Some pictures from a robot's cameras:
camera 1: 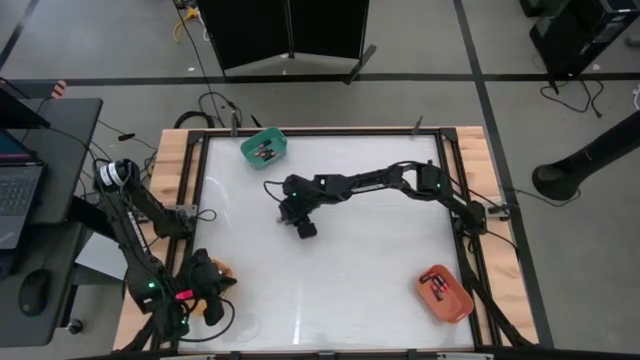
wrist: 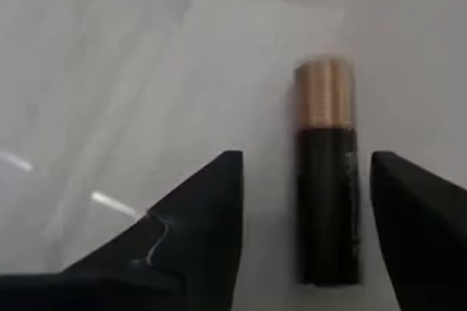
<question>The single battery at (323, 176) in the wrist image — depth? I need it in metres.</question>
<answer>0.11 metres.</answer>
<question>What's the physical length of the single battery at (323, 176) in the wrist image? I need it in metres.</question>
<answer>0.05 metres.</answer>
